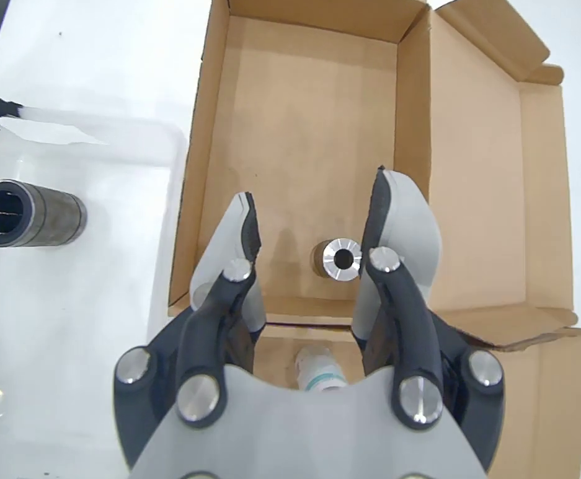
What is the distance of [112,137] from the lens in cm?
23.9

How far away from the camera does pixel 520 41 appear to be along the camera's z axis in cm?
28.2

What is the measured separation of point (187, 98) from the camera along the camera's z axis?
307 mm

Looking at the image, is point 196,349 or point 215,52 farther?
point 215,52

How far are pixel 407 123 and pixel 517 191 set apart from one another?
0.18 m

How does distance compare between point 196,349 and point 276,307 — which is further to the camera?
point 276,307

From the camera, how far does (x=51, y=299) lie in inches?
11.94

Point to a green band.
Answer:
(320, 377)

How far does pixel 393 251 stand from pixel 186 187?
19.9cm

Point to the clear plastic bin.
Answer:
[60, 313]

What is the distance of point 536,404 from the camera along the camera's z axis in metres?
0.34

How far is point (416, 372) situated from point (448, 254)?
23.5cm

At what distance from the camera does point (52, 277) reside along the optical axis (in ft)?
0.99

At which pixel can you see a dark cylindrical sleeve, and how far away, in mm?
[26, 214], 233 mm

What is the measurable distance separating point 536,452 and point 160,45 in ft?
2.13

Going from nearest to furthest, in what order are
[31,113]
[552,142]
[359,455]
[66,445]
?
[359,455]
[31,113]
[66,445]
[552,142]

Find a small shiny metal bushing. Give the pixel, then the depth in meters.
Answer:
(341, 258), 0.272 meters

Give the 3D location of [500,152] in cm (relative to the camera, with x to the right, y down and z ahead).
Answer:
(25.2, -10.2, 31.6)

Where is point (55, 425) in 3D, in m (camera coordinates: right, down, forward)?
(-0.220, 0.173, 0.306)

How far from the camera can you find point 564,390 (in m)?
0.33

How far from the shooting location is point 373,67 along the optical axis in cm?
31.5
